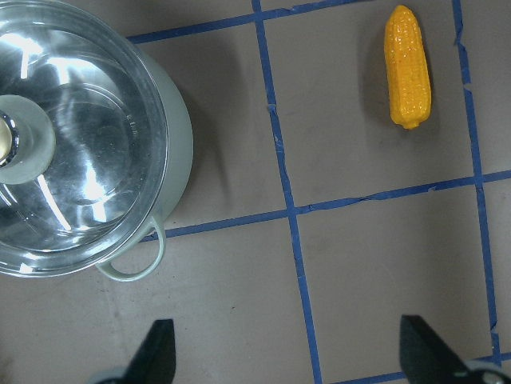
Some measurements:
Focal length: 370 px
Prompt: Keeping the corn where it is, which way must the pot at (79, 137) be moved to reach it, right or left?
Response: right

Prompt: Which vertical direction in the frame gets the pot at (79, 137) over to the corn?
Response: up

